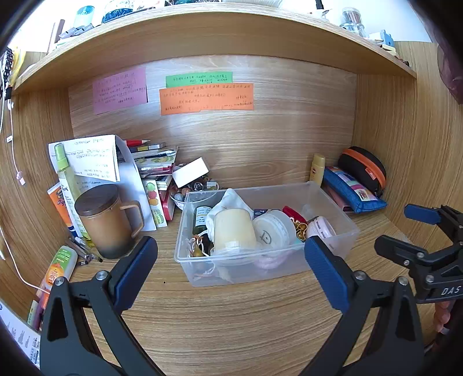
**Question:** If the cream jar slides right in the image, does the sideways gap between it and the brown lidded mug get smaller?
**Answer:** No

**Question:** With x increasing rightward in the image, would sorting the list [the cream jar, the brown lidded mug] by ascending x leave it unchanged?
**Answer:** No

